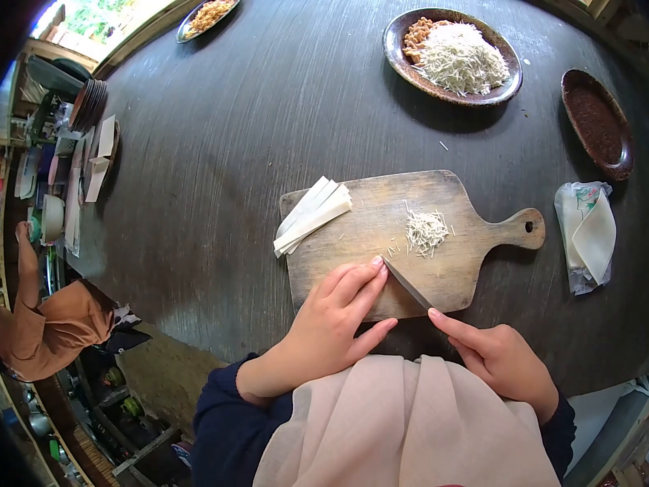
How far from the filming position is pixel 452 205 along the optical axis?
0.243 m

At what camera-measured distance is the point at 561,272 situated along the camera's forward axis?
0.214 metres

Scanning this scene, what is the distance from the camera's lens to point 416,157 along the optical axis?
0.265m

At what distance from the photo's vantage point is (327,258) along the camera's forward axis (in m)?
0.281

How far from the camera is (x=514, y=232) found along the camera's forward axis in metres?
0.224

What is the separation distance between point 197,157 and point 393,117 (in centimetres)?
29.7

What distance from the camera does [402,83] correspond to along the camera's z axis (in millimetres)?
263

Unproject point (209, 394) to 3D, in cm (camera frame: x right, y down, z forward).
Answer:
(-17.0, 21.2, 28.1)

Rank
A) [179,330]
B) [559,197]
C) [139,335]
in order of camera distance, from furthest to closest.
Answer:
[139,335], [179,330], [559,197]

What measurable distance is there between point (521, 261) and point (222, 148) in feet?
1.434

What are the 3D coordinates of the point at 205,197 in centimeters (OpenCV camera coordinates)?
(-17.9, -7.0, 34.0)

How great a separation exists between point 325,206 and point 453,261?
15.4 cm

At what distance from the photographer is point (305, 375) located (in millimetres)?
217

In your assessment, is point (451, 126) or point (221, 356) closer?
point (451, 126)

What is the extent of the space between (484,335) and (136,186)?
0.618 meters

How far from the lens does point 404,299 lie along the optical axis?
0.861ft

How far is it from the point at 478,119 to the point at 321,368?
0.338m

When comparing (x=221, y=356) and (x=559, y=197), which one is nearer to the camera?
(x=559, y=197)

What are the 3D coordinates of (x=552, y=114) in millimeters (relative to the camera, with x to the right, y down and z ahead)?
(320, -193, 203)

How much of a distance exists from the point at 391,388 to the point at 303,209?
20.6 cm

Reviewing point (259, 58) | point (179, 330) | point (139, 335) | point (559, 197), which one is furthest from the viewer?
point (139, 335)

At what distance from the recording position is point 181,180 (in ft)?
1.159

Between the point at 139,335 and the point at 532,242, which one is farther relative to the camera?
the point at 139,335
